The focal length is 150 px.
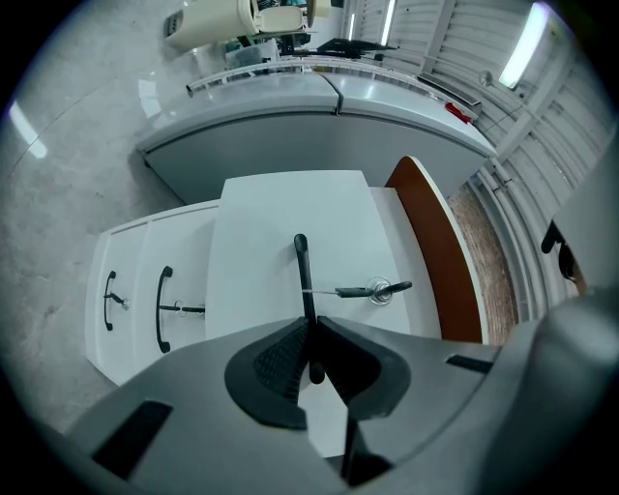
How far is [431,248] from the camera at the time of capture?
0.156 m

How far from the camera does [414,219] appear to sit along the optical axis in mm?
184

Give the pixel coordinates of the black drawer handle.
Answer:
(306, 274)

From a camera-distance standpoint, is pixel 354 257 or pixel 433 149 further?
pixel 433 149

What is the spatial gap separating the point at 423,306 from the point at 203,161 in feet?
2.158

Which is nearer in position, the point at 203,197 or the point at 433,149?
the point at 433,149

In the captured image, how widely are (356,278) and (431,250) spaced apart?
118 mm

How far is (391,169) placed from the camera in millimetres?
515

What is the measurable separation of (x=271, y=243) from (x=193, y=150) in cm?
49.2

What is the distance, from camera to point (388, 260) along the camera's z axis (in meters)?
0.134

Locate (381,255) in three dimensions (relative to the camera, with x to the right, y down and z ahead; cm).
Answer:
(6.9, 1.1, 13.6)

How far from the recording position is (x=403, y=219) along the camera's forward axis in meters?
0.195

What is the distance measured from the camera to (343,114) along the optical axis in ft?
1.056

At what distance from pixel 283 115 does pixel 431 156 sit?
56.6 cm

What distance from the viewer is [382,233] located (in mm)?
137

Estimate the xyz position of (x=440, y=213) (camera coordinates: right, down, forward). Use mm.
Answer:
(151, -37, 138)

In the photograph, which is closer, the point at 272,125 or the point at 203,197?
the point at 272,125

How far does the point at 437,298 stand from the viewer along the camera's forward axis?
146 millimetres
